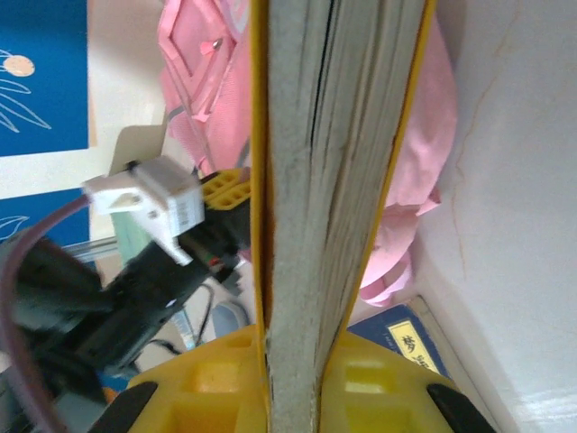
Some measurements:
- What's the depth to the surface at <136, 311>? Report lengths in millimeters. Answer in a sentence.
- From the look of it, the surface at <136, 311> is 266mm from the camera.
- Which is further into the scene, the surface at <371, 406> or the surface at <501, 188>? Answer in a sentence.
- Checking the surface at <371, 406> against the surface at <501, 188>, the farther from the camera turns out to be the surface at <501, 188>.
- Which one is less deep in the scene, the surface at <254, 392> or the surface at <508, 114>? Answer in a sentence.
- Weighing the surface at <254, 392> against the surface at <508, 114> for camera distance, the nearer is the surface at <254, 392>.
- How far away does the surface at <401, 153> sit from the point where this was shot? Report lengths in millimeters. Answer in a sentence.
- The distance between the camera and the surface at <401, 153> comes out to 220mm.
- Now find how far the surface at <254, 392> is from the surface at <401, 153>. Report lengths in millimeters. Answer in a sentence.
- Measured point to point, the surface at <401, 153> and the surface at <254, 392> are 187mm apart.
